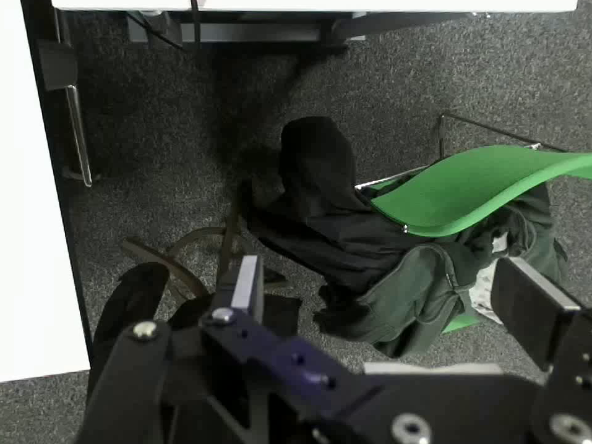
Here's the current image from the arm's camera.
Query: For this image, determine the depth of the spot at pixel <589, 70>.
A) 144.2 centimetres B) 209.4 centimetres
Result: A
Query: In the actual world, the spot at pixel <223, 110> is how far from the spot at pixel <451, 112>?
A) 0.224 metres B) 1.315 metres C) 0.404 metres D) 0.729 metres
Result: D
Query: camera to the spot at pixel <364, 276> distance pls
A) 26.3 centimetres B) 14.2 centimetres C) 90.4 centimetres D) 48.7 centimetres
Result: C
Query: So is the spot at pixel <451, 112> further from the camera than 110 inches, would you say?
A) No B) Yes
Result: A
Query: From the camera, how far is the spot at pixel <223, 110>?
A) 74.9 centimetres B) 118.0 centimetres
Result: B
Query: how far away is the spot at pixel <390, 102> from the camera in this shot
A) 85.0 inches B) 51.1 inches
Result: B
